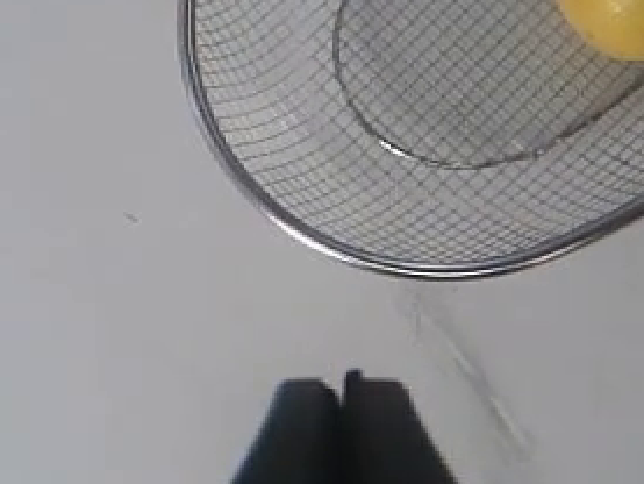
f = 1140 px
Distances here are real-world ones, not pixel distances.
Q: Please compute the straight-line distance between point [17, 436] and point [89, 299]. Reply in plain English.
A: The vector from point [17, 436] to point [89, 299] has a length of 0.062 metres.
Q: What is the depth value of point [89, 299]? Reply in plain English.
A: From the lens, point [89, 299] is about 0.478 metres away.
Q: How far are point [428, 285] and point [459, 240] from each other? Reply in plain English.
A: Between point [428, 285] and point [459, 240], the distance is 0.021 metres.
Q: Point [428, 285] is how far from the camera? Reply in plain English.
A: The camera is separated from point [428, 285] by 0.456 metres.
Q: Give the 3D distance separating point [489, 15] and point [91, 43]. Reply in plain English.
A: A straight line from point [489, 15] to point [91, 43] would be 0.173 metres long.
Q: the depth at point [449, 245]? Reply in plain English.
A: Looking through the camera, point [449, 245] is about 0.453 metres away.
